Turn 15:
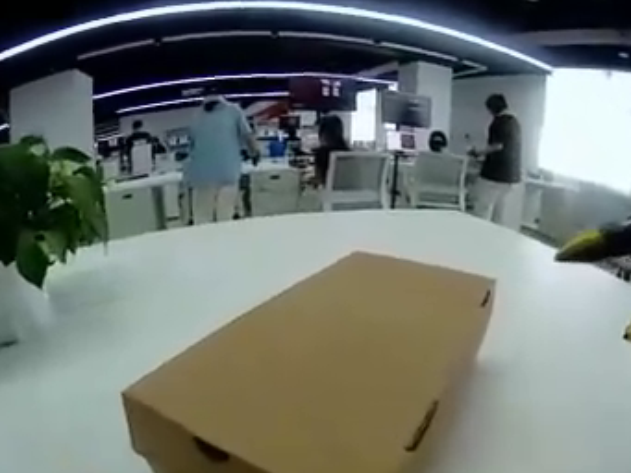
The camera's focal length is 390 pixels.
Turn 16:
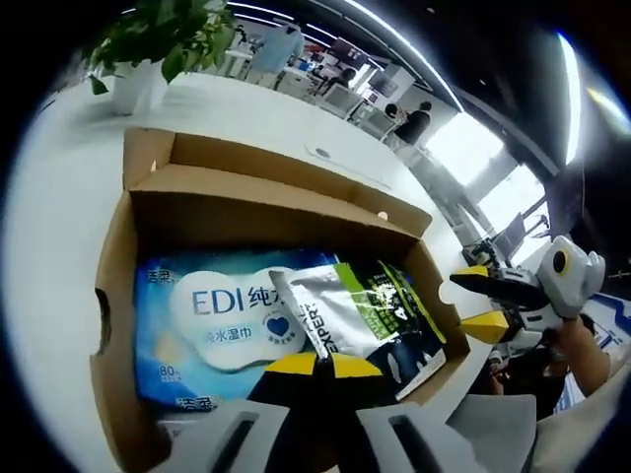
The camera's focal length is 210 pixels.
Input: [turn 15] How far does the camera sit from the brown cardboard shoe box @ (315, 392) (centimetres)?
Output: 19 cm.
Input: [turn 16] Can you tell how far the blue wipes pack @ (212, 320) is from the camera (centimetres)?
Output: 12 cm.
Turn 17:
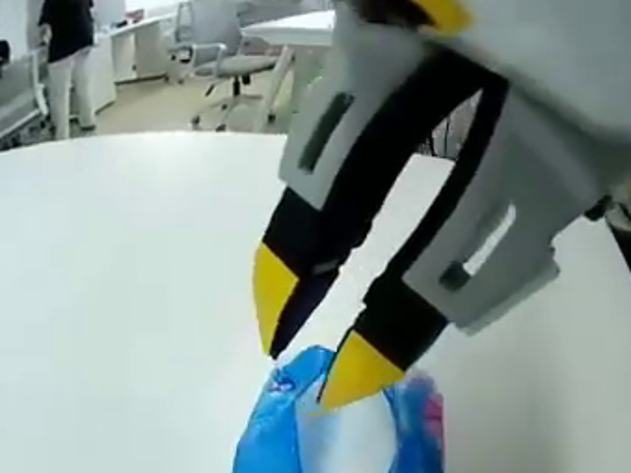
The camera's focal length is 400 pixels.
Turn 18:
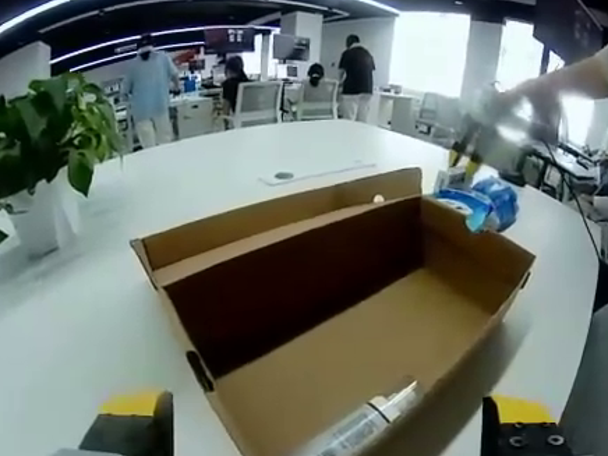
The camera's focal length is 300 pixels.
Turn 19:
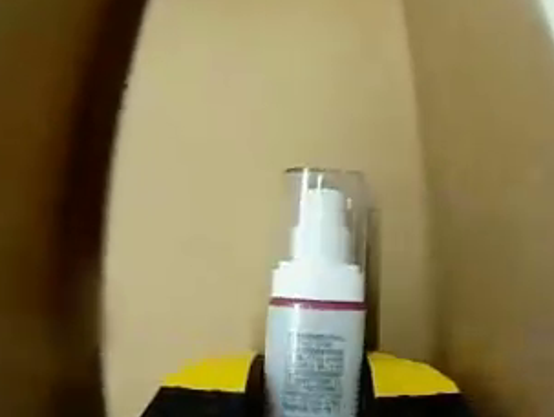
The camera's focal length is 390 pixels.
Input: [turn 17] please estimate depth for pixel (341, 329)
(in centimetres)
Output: 27 cm.
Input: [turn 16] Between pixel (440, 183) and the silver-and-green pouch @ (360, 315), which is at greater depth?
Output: Pixel (440, 183).
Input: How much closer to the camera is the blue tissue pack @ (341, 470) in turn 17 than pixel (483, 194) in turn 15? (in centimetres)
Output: 314 cm.
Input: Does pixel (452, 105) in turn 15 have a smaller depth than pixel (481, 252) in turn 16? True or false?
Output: False.
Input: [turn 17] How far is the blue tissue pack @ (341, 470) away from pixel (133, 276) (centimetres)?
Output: 26 cm.
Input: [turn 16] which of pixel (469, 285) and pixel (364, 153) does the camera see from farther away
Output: Pixel (364, 153).
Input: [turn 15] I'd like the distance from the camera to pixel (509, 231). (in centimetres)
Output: 103 cm.
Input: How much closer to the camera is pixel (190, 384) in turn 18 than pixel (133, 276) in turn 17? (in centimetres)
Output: 11 cm.
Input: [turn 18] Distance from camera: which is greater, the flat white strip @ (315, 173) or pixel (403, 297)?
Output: The flat white strip @ (315, 173).
